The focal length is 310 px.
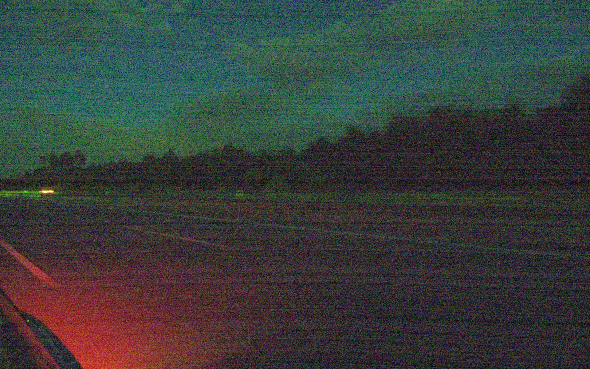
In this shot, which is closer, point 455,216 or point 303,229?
point 455,216

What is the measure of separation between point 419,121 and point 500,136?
10.9 metres

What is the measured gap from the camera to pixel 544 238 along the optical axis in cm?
732

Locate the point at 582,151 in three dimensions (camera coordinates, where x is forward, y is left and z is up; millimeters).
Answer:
(28939, -27592, 2904)

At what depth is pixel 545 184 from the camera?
1232 inches

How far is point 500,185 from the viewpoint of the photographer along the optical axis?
109 feet

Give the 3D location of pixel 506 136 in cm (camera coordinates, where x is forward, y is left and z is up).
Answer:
(4011, -2823, 595)

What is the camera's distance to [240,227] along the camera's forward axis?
11666 mm

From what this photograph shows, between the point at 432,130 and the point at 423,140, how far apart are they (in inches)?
153

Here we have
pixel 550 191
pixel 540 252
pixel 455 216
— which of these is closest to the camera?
pixel 540 252

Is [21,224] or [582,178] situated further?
[582,178]

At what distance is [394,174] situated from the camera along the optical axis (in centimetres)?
4651

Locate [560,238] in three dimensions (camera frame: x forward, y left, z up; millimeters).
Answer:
(7137, -6288, -1248)

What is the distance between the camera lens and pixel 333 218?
447 inches

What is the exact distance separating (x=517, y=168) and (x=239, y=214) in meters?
32.6

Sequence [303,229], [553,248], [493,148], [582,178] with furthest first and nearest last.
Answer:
[493,148]
[582,178]
[303,229]
[553,248]

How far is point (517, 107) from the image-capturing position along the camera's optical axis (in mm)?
43532

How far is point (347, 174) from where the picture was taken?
51416mm

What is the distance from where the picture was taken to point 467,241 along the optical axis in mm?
7794

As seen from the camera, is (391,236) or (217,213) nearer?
(391,236)

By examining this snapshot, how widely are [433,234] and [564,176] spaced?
30.4 meters

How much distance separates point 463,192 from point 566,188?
7.71 m

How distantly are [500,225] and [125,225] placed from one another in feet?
43.5
